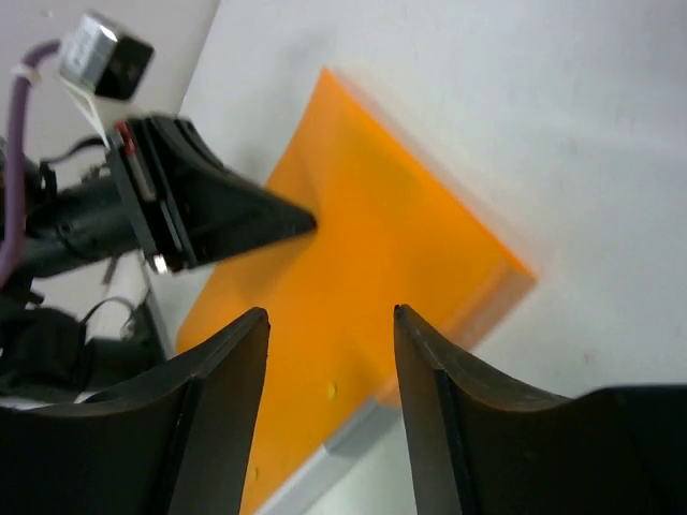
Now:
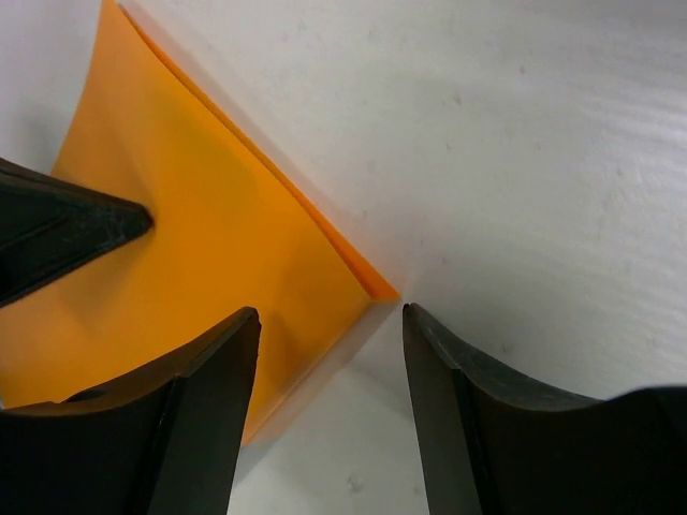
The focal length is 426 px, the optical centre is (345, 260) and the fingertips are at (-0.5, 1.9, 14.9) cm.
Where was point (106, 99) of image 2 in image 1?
[308, 142]
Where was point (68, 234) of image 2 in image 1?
[259, 223]
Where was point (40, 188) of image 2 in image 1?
[249, 188]
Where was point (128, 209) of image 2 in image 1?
[301, 213]
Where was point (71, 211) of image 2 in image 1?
[265, 207]
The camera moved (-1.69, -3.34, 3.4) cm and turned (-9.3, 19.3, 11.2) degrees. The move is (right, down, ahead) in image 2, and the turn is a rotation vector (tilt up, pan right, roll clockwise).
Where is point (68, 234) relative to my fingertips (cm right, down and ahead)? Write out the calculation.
Same point in image 1: (259, 223)
Lens distortion: small
With the camera's turn undone = (259, 223) rotated by (9.3, -19.3, -11.2) degrees = (73, 177)
Shift in y = 177 - 234 = -57 px
Pixels from centre = 177 - 260 = -83 px
Depth = (focal length * move down - pixels from centre * move ahead) / shift = (426 * (-3.34) - (-83) * 3.4) / (-57) = (-1422.84 - (-282.2)) / (-57) = -1140.64 / (-57) = 20.0 cm
Right of the camera ≈ -13.2 cm
Down from the camera ≈ -1.3 cm
From the fingertips = (right, down, depth) - fingertips = (-13.2, -1.3, 20.0) - (-0.5, 1.9, 14.9) = (-12.7, -3.2, 5.1) cm
Would closing now pinch that exact spot? no
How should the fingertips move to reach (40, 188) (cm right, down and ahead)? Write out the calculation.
Same point in image 1: (249, 188)
Lens distortion: small
With the camera's turn undone = (249, 188) rotated by (9.3, -19.3, -11.2) degrees = (48, 137)
Shift in y = 137 - 188 = -51 px
Pixels from centre = 137 - 260 = -123 px
Depth = (focal length * move down - pixels from centre * move ahead) / shift = (426 * (-3.34) - (-123) * 3.4) / (-51) = (-1422.84 - (-418.2)) / (-51) = -1004.64 / (-51) = 19.7 cm
Right of the camera ≈ -14.4 cm
Down from the camera ≈ -3.4 cm
From the fingertips = (right, down, depth) - fingertips = (-14.4, -3.4, 19.7) - (-0.5, 1.9, 14.9) = (-13.9, -5.3, 4.8) cm
Would closing now pinch that exact spot? no
